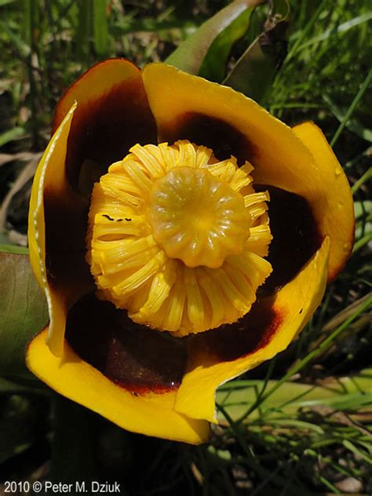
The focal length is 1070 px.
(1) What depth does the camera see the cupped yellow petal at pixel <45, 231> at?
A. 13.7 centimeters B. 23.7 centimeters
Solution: A
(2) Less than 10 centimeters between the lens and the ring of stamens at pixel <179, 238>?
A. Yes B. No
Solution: B
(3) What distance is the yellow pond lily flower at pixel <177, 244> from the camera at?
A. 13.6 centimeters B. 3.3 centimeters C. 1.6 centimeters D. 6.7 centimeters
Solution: A
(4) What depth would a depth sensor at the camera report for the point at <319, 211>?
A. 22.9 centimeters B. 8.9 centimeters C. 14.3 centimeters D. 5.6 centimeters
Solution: C
